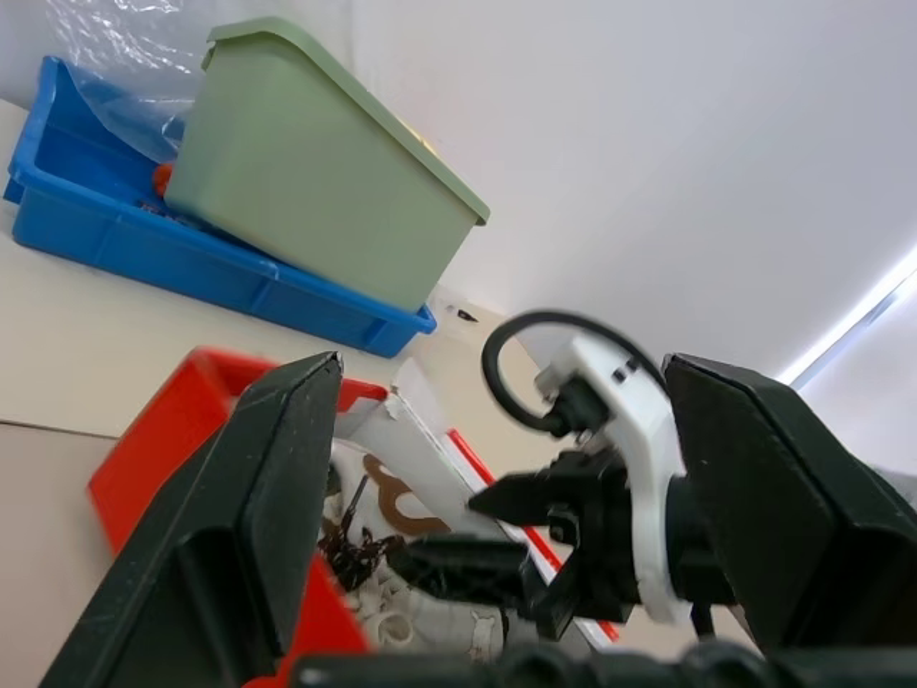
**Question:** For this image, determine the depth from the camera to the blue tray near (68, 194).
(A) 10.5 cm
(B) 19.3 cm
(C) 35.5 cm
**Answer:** (C) 35.5 cm

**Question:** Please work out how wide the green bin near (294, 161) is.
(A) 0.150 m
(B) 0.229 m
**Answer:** (A) 0.150 m

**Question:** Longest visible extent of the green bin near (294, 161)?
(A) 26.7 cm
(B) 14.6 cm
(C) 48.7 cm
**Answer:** (A) 26.7 cm

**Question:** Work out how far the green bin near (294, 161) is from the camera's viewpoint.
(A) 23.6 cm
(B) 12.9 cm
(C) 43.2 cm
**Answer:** (C) 43.2 cm

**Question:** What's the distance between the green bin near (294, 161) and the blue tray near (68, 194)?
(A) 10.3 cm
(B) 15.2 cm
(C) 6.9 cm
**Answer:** (B) 15.2 cm

